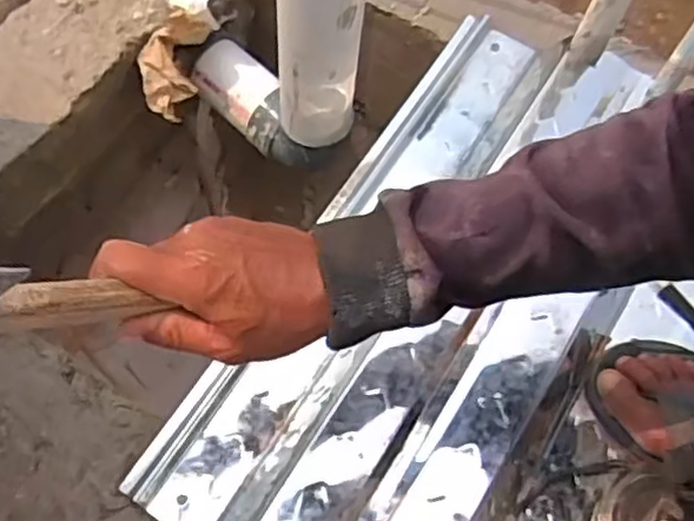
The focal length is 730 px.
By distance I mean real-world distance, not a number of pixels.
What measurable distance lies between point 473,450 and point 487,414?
0.03 m

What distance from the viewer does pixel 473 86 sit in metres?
0.77

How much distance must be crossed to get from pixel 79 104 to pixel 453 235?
0.51 metres

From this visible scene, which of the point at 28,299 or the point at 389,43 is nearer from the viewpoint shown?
the point at 28,299

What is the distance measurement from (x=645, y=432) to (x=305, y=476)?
281mm

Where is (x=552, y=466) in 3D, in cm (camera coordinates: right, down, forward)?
(17.7, 17.7, 62.3)

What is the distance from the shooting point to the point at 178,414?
2.016ft

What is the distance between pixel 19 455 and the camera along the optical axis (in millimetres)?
598

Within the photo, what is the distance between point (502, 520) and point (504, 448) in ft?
0.25

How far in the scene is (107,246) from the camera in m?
0.36

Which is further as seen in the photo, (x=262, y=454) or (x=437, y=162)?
(x=437, y=162)

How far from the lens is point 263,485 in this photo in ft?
1.97

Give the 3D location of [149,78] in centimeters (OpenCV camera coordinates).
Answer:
(-21.0, -19.3, 77.7)

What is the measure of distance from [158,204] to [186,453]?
1.730 feet

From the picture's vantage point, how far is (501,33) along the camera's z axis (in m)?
0.80

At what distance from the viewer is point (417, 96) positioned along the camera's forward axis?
0.78m

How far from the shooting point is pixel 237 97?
846 millimetres

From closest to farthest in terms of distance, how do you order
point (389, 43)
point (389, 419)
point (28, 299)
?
point (28, 299)
point (389, 419)
point (389, 43)

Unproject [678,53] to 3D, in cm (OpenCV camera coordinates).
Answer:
(30.1, -18.8, 67.4)

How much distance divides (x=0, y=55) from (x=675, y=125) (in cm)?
66.0

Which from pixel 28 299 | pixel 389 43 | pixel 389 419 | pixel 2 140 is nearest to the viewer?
pixel 28 299

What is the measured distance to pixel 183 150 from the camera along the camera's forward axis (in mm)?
1040
